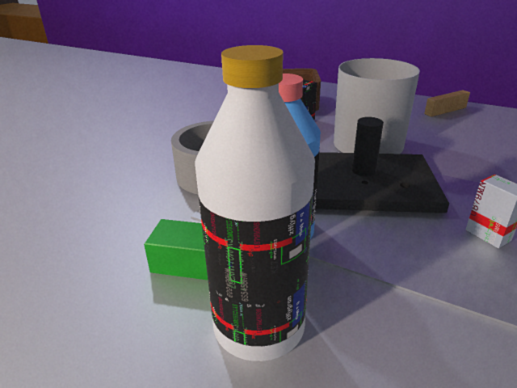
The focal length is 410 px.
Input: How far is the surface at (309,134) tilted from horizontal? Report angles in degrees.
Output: 57°
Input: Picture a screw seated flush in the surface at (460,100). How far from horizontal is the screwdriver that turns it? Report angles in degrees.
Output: 0°
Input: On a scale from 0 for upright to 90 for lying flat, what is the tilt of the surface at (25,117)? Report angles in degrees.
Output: 90°
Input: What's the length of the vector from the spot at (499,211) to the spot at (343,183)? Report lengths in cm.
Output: 14.7 cm
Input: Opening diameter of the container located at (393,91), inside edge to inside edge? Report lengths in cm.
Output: 9.1 cm
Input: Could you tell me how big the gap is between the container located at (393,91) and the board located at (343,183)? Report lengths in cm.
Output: 0.7 cm
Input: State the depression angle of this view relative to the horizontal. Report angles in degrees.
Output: 32°
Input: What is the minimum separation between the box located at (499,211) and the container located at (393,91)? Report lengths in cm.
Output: 14.5 cm
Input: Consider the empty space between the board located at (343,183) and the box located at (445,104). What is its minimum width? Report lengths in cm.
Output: 16.4 cm
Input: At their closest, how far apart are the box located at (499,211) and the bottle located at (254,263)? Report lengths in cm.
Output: 18.5 cm
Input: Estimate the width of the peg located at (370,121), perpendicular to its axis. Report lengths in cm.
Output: 2.6 cm
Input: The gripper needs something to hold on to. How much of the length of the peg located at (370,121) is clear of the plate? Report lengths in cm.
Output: 5.8 cm
